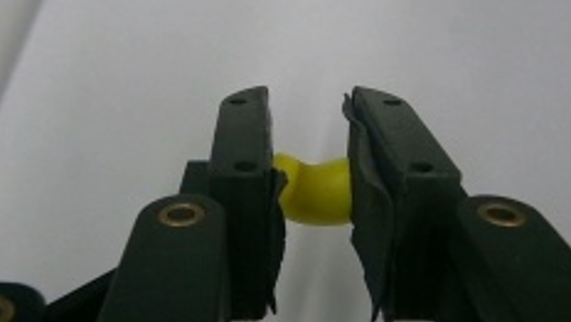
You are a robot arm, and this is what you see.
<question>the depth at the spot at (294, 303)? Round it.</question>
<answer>Roughly 13 centimetres.</answer>
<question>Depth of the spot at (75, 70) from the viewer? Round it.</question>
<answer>Roughly 14 centimetres.</answer>
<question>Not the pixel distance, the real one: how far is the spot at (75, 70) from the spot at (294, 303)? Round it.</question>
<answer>Roughly 8 centimetres.</answer>
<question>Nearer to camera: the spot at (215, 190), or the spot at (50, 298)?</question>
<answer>The spot at (215, 190).</answer>
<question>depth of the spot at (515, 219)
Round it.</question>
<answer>Roughly 7 centimetres.</answer>
